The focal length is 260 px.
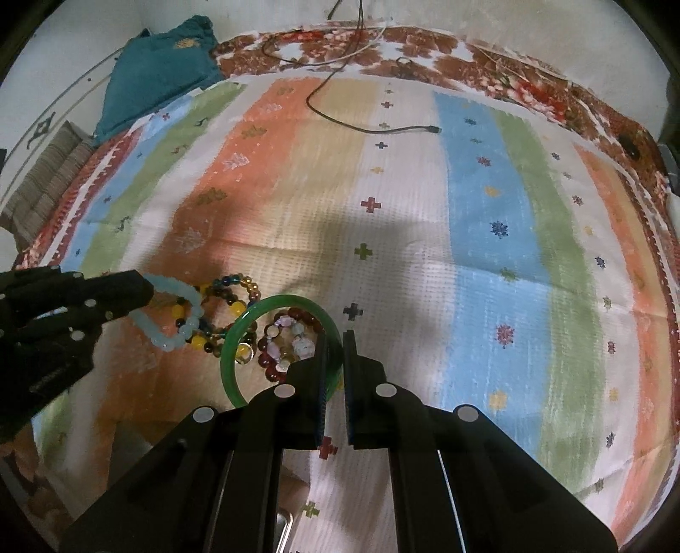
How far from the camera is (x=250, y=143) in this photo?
0.321 metres

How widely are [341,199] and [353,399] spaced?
225 mm

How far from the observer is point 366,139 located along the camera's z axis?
12.26 inches

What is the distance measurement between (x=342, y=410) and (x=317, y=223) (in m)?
0.173

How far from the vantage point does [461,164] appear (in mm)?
286

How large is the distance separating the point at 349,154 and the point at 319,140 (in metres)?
0.053

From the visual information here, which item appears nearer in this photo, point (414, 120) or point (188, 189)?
point (188, 189)

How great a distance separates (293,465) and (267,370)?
0.081 metres

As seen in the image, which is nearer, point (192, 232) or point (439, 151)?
point (192, 232)

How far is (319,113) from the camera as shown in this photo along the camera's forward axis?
1.121 feet

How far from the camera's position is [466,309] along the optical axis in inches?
8.07

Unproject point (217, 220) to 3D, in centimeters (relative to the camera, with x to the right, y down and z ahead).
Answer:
(-13.5, -6.4, 26.4)

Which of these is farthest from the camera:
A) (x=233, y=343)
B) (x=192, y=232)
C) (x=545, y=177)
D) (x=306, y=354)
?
(x=545, y=177)

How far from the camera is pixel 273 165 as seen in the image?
11.71 inches

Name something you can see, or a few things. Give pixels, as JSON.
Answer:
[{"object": "green bangle", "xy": [238, 340]}]

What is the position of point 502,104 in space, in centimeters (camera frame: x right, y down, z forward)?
(34.6, -36.8, 37.9)

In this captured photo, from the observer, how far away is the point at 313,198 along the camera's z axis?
268mm

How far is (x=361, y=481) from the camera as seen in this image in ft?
0.498
